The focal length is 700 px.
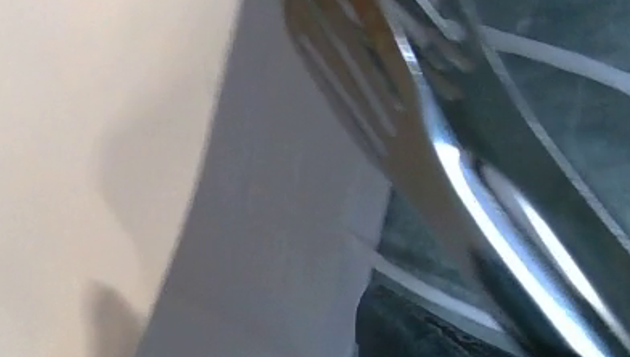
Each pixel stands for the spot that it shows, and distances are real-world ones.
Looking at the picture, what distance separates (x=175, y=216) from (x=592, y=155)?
11.7 cm

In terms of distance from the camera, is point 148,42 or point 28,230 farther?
point 28,230

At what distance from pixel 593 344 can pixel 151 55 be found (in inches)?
3.50

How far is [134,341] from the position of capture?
154 mm

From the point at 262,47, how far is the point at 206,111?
0.052ft

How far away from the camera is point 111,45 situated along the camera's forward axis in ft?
0.45

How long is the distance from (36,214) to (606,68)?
0.15 meters

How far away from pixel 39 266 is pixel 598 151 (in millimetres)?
149

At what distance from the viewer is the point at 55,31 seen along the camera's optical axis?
143mm

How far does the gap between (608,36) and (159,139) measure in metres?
0.12

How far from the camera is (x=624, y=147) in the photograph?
0.20 metres

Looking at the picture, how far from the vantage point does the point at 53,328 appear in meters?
0.17

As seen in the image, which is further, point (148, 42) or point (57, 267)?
point (57, 267)

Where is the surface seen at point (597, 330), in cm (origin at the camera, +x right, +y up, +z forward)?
(3.9, -2.2, 10.6)

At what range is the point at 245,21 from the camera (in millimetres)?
125

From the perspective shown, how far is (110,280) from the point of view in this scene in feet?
0.51

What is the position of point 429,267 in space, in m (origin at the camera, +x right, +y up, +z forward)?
(0.035, -0.029, 0.233)

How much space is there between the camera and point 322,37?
0.13m

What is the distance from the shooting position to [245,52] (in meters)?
0.13

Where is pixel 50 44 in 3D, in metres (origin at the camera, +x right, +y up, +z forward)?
(-0.058, 0.030, 0.145)
